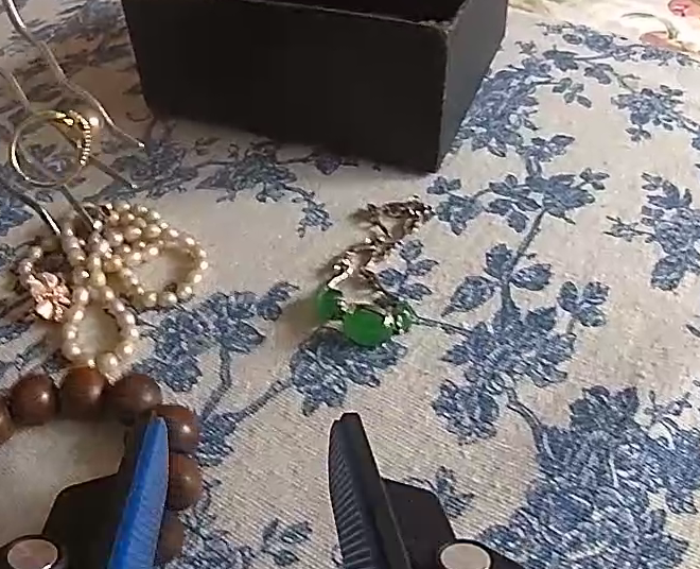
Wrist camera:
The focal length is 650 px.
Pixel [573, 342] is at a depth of 0.177 m.
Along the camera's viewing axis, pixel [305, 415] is 0.160 m out.
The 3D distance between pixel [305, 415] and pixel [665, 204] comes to 0.153 m.
